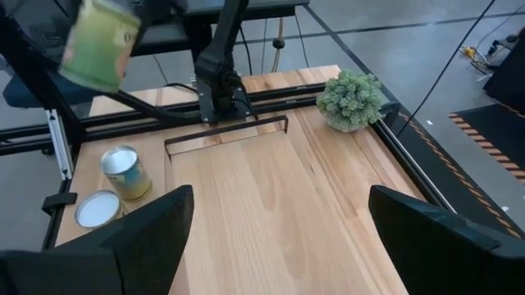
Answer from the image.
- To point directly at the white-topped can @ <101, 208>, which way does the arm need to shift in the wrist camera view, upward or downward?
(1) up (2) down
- 2
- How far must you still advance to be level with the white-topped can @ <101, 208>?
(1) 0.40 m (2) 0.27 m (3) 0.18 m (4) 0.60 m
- 2
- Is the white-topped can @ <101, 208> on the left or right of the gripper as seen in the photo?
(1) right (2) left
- 2
